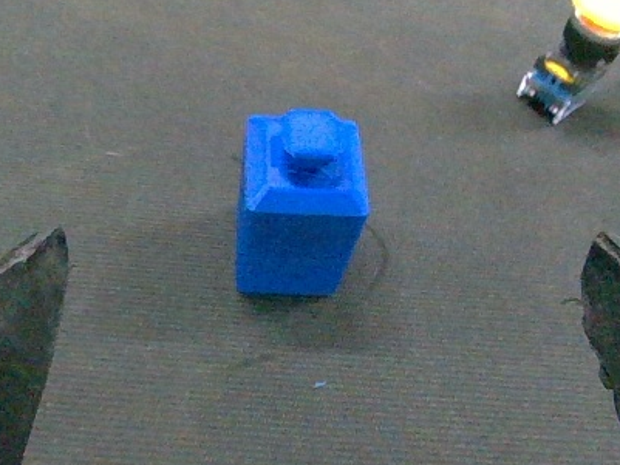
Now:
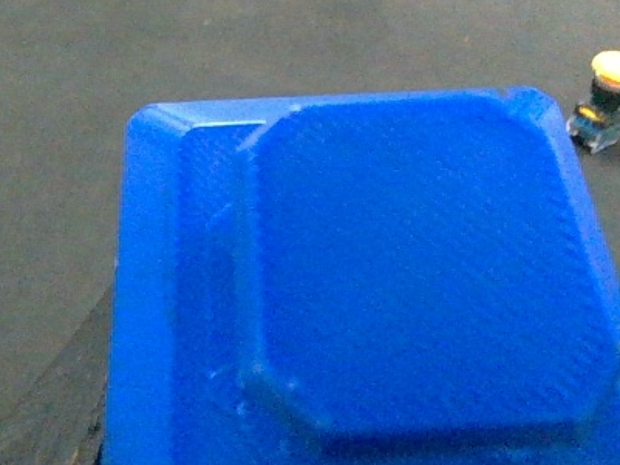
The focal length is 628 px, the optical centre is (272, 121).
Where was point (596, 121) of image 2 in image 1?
[566, 81]
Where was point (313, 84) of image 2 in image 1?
[164, 12]
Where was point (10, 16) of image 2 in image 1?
out of view
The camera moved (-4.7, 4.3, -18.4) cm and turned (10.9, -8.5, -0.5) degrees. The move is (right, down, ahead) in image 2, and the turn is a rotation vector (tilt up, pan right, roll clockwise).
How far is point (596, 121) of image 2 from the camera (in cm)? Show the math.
Same point in image 1: (566, 81)
Lens distortion: small
Corrected for the turn = (566, 81) rotated by (-10.9, 8.5, 0.5) degrees = (692, 206)
Shift in x = 692 - 596 = 96 px
Pixels from centre = 692 - 272 = 420 px
Depth = (focal length · move right - pixels from centre · move ahead) / shift = (628 · (-4.7) - 420 · (-18.4)) / 96 = (-2951.6 - (-7728)) / 96 = 4776.4 / 96 = 49.8 cm
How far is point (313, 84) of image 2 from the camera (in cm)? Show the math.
Same point in image 1: (164, 12)
Lens distortion: small
Corrected for the turn = (164, 12) rotated by (-10.9, 8.5, 0.5) degrees = (260, 133)
Shift in x = 260 - 313 = -53 px
Pixels from centre = 260 - 272 = -12 px
Depth = (focal length · move right - pixels from centre · move ahead) / shift = (628 · (-4.7) - (-12) · (-18.4)) / (-53) = (-2951.6 - 220.8) / (-53) = -3172.4 / (-53) = 59.9 cm
